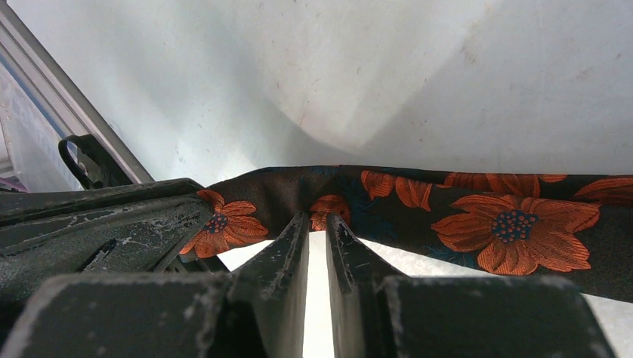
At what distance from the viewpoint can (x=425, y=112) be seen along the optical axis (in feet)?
0.382

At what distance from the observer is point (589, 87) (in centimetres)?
8.9

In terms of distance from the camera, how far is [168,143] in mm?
223

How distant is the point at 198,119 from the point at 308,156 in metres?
0.081

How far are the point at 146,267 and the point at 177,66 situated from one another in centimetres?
11.8

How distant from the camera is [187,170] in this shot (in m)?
0.221

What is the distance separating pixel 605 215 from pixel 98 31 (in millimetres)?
288

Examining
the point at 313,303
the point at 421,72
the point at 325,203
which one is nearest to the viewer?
the point at 421,72

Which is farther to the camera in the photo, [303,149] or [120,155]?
[120,155]

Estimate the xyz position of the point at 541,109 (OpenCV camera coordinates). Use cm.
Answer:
(6.8, -2.1, 9.7)

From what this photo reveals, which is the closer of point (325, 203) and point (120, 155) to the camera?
point (325, 203)

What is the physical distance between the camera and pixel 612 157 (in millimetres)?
91

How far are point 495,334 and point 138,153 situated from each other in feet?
0.894

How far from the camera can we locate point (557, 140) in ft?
0.319

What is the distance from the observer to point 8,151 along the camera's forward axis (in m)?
0.478

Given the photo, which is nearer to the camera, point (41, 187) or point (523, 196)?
point (523, 196)

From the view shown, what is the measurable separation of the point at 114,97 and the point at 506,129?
259 mm

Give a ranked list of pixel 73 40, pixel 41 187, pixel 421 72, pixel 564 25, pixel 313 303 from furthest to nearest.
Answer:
pixel 41 187, pixel 73 40, pixel 313 303, pixel 421 72, pixel 564 25

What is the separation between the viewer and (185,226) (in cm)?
12.9

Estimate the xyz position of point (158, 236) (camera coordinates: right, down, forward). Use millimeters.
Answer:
(-60, 22, 124)

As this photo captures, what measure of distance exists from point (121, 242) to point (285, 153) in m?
0.080

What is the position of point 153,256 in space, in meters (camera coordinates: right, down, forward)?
(-0.064, 0.030, 0.127)

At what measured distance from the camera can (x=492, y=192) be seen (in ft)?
0.345
